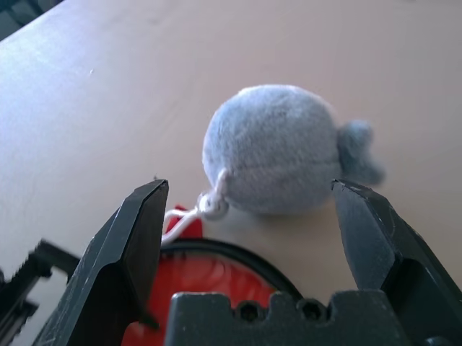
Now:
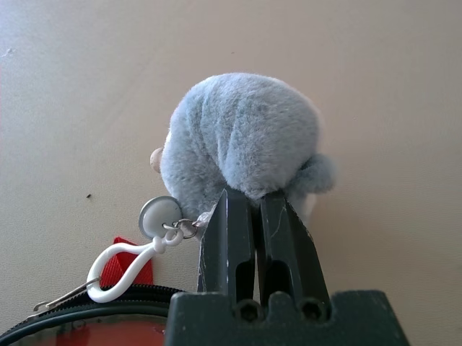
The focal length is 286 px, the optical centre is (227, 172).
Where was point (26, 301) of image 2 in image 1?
hidden
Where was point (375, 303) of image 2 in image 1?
on the gripper
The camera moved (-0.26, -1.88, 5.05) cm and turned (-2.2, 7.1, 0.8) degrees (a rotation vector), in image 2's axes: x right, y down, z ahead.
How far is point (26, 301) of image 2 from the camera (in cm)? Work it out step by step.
Same point in image 1: hidden, so can't triangulate
Depth by eye ≈ 14.3 cm
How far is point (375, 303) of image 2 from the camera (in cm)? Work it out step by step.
Same point in image 1: it moves with the camera, so can't triangulate
Depth by eye ≈ 6.0 cm
